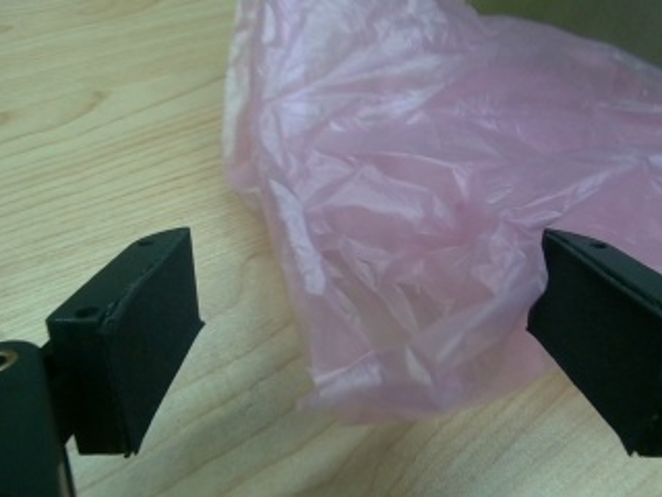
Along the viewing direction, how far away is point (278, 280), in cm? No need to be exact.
14 cm.
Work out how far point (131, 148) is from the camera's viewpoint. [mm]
163 mm.
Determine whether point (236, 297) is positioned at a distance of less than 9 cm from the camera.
No.
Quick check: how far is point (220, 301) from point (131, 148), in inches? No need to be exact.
3 in.
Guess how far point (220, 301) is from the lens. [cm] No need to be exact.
13 cm.
